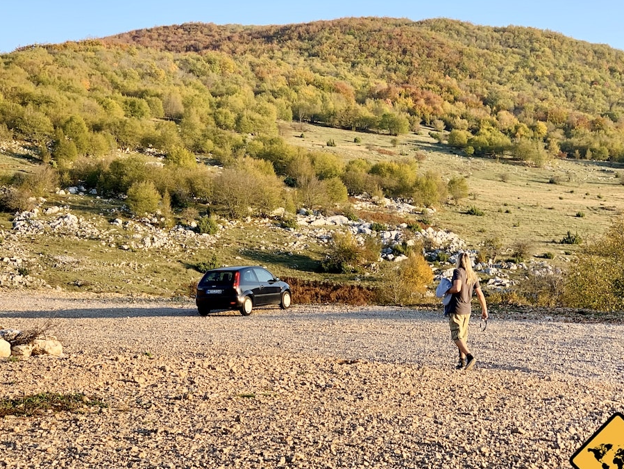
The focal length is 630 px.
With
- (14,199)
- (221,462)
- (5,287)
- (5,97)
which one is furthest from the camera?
(5,97)

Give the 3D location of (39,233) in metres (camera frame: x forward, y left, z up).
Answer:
(32.84, 14.34, 0.07)

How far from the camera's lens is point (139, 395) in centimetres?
732

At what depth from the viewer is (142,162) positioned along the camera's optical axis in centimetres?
4323

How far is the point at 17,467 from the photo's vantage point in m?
4.88

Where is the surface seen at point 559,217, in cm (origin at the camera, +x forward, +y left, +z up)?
(5091, -1983, 139)

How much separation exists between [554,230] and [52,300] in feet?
119

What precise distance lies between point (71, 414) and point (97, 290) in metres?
20.4

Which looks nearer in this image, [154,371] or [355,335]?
[154,371]

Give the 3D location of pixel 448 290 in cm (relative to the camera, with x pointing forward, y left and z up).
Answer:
(881, -189, -77)

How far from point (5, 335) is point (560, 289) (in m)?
22.1

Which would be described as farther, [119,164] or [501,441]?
[119,164]

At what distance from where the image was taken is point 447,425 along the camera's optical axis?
6155mm

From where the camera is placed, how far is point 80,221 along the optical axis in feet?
116

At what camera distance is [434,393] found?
750 cm

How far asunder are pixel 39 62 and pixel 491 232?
2429 inches

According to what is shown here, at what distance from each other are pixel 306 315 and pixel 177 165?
3302cm

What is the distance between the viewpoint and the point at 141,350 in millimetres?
10867

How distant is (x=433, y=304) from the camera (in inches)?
804

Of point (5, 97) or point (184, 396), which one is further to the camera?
point (5, 97)

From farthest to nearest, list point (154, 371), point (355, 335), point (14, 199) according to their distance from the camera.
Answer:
point (14, 199)
point (355, 335)
point (154, 371)

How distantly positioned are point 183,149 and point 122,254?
68.6ft

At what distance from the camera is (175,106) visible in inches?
2938
